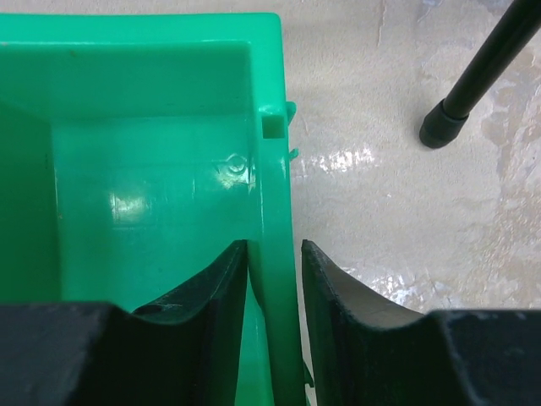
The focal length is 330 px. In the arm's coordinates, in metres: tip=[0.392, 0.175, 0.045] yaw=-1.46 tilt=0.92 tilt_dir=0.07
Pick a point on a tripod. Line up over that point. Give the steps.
Tripod: pixel (519, 24)
Where the gripper would land: (274, 248)
Error right in the image: about 0.084 m
Error up in the image: about 0.080 m
Image right, in the arm's axes = (cos(yaw), sin(yaw)) = (cos(-1.46), sin(-1.46)) = (0.111, -0.994)
Image up, in the arm's axes = (-sin(yaw), cos(yaw)) = (0.994, 0.111)
Move = error right * image right + error up * image up = 0.084 * (0.111, -0.994) + 0.080 * (0.994, 0.111) = (0.089, -0.075) m
Goal = tip + move = (0.392, 0.175) + (0.089, -0.075) = (0.481, 0.100) m
Length of the move = sqrt(0.089^2 + (-0.075)^2) = 0.116 m
Lined up to begin with (within 0.02 m)? 0.116 >= 0.02, so no
